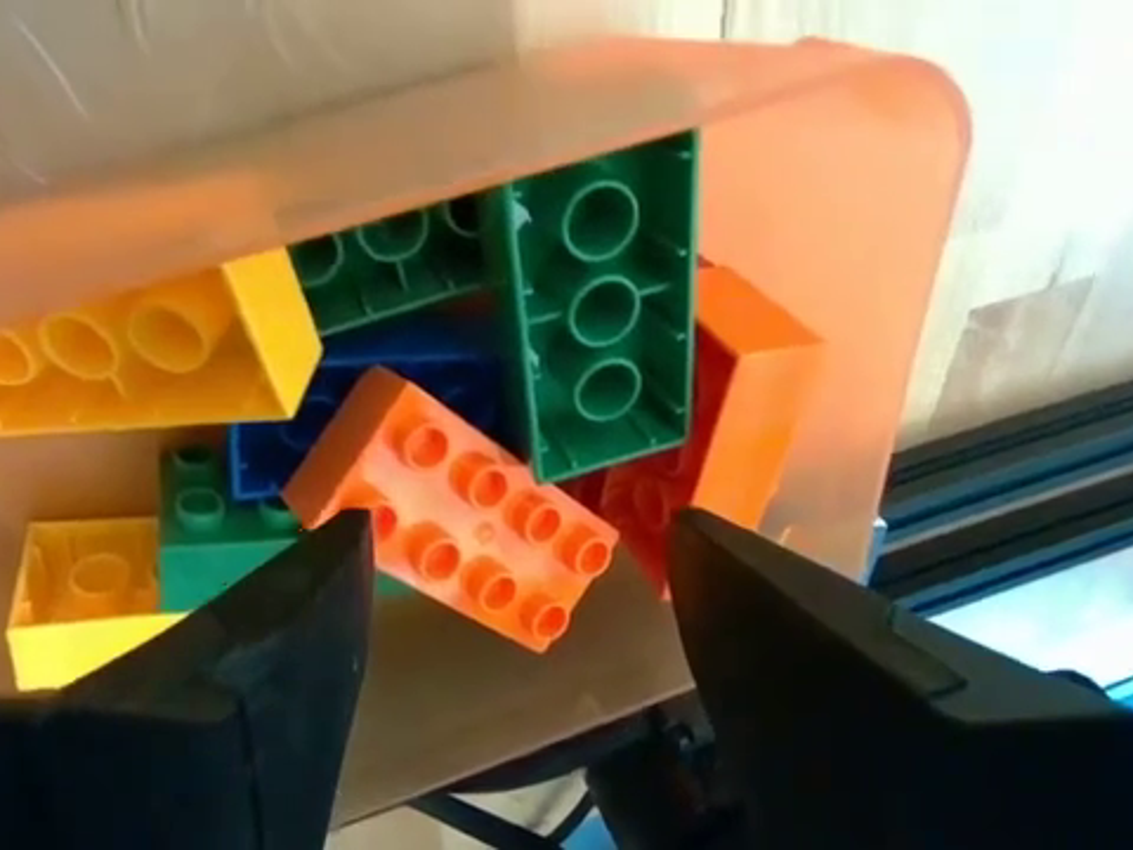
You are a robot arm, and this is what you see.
If the wrist camera rolled 180 degrees about its lens axis, on which side of the green brick at (225, 534) would the orange block at (487, 539) appear, right or left?
left
If the image were mirrored left to right before planning, on which side, left or right, would the green brick at (225, 534) appear?
right
Ranking the objects by how close they appear to the image's bottom edge, closest first, does the green brick at (225, 534) rank above the green block at (591, 225)?
yes
In pixel coordinates with the origin at the top-left and y increasing downward, which has the smaller y value: the green block at (591, 225) or the orange block at (487, 539)?
the green block
